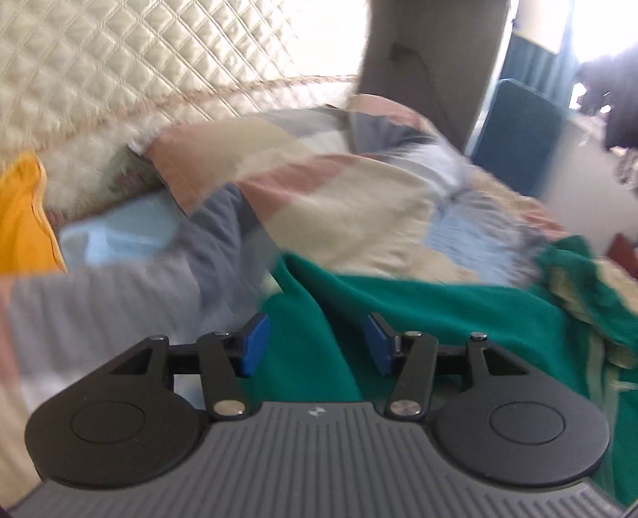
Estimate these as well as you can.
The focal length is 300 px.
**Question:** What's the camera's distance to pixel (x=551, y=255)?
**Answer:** It's about 44.5 cm away.

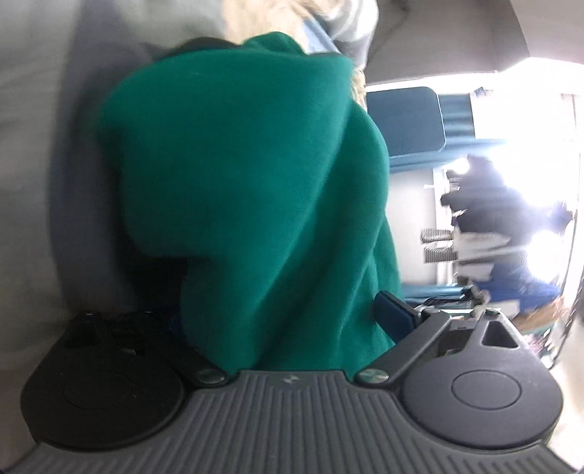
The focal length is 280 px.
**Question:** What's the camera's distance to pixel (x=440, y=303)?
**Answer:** It's about 173.6 cm away.

